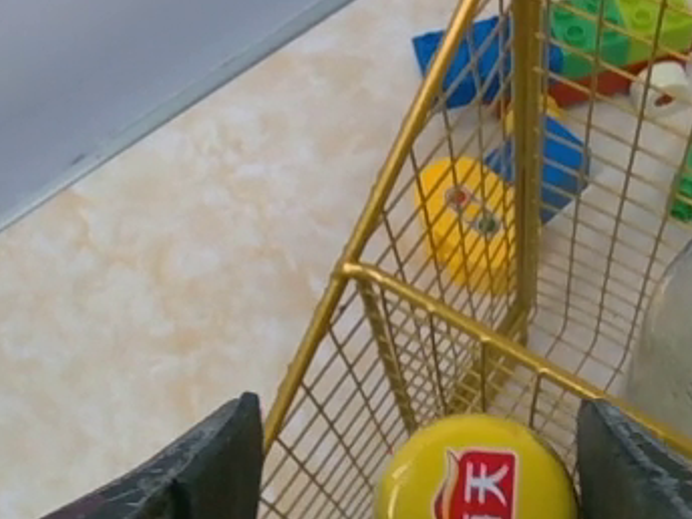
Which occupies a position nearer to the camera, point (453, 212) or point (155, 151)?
point (453, 212)

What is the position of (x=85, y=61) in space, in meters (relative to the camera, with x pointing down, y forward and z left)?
(-0.105, 0.486, 0.137)

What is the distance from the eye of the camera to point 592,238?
39.7cm

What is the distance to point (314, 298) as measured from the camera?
411 mm

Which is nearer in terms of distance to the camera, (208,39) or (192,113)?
(192,113)

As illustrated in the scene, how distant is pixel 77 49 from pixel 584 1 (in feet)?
0.86

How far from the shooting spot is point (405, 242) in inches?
16.34

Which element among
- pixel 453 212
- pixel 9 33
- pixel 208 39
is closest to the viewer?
pixel 453 212

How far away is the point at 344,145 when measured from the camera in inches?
17.58

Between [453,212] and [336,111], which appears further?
[336,111]

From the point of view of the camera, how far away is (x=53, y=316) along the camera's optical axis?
0.43m

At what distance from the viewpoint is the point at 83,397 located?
412 mm

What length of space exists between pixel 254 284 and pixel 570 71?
0.582 feet

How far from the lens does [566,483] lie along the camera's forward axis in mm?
134

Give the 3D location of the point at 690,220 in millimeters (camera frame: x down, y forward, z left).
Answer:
(-18, 389, -160)

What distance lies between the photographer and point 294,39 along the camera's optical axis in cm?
49.6

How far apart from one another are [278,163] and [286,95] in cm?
4.3

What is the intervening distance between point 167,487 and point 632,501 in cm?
5.6

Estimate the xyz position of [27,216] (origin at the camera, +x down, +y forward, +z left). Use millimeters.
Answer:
(-21, 465, 161)

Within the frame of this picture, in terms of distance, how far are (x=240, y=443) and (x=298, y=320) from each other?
0.28m

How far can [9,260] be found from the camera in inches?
17.85

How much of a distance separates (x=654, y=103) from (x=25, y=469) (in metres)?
0.34

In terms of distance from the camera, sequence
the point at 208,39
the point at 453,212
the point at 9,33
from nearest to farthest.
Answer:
the point at 453,212 → the point at 9,33 → the point at 208,39
